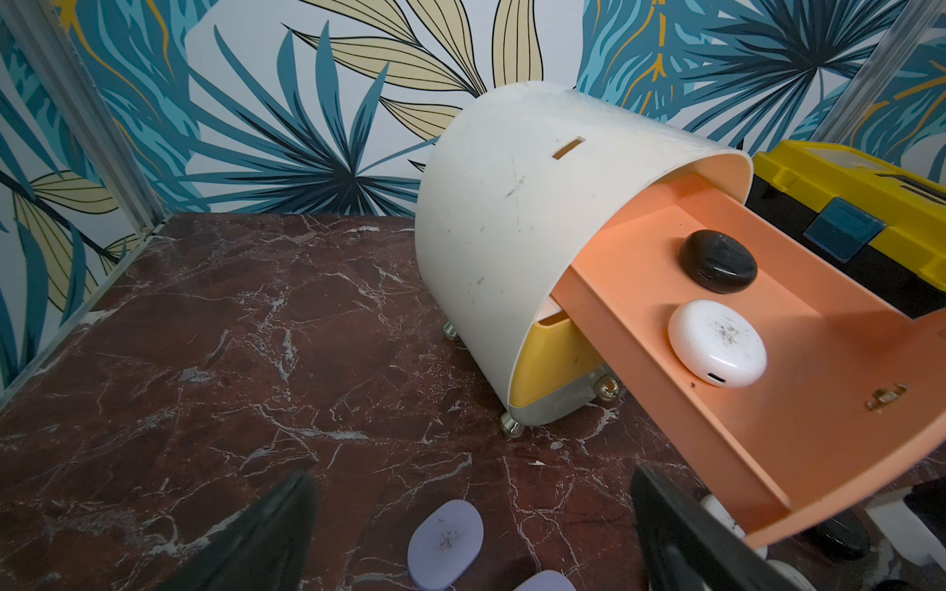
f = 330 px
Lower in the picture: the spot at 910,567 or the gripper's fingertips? the spot at 910,567
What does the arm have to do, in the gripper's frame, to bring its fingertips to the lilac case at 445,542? left: 2.0 cm, down: 16.9 cm, forward: 7.4 cm
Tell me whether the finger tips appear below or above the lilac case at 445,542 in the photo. above
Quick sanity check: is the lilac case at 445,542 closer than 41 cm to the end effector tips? yes
